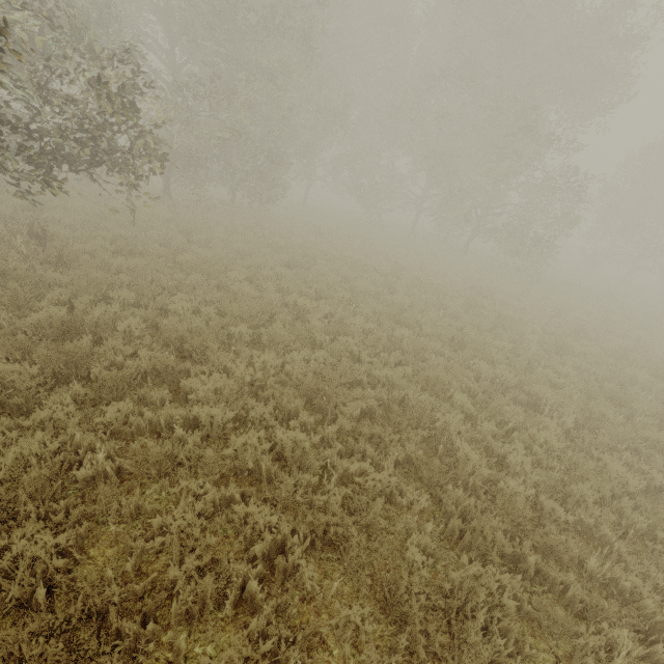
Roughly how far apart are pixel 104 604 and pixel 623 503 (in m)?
6.86

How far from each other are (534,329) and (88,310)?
1353 centimetres

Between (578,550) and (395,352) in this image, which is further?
(395,352)

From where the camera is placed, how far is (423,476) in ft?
16.4

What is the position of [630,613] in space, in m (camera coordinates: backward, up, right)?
(-3.46, -2.93, 3.11)

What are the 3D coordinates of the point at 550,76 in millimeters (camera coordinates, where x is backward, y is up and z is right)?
(-17547, 13517, 11543)

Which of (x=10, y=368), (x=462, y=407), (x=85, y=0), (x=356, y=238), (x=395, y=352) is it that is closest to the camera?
(x=10, y=368)

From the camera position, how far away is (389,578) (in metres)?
3.49

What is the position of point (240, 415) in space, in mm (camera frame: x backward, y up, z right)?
(-5188, -1305, -1435)

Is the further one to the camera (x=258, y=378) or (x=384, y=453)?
(x=258, y=378)

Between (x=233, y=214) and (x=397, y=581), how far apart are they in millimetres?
19916

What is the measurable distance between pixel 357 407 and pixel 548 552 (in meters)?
3.22

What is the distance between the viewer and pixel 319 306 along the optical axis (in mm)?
9914

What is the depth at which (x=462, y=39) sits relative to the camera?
17625 mm

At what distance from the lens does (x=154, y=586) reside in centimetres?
323

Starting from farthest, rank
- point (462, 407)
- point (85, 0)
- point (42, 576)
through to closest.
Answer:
point (85, 0) → point (462, 407) → point (42, 576)

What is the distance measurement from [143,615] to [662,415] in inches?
405

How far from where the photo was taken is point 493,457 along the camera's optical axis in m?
5.70

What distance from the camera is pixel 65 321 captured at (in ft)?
20.0

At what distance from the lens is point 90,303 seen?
23.9 feet

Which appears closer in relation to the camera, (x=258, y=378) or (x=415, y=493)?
(x=415, y=493)

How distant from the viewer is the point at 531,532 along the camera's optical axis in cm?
412
